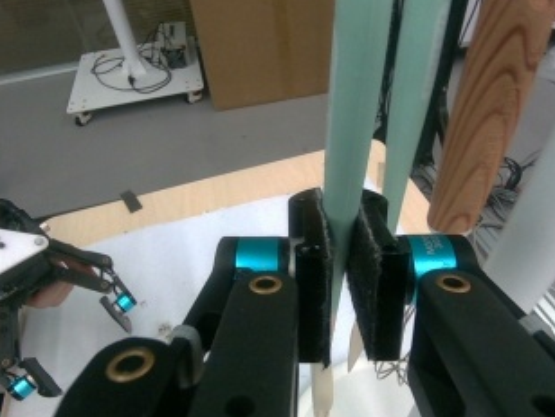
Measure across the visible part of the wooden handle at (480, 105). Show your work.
Actual span ≈ 2.0 cm
Edge pixels: (456, 97), (517, 117)
Span in pixels = √((517 - 456)² + (117 - 97)²) = 64 px
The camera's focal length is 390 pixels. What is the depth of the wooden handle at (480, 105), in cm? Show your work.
Distance = focal length × actual span / span in pixels = 390 × 2.0 / 64 = 12.2 cm
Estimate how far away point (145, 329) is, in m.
0.469
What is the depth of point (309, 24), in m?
1.784
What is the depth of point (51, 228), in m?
0.616
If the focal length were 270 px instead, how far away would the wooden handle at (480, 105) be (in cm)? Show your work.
Distance = focal length × actual span / span in pixels = 270 × 2.0 / 64 = 8.4 cm
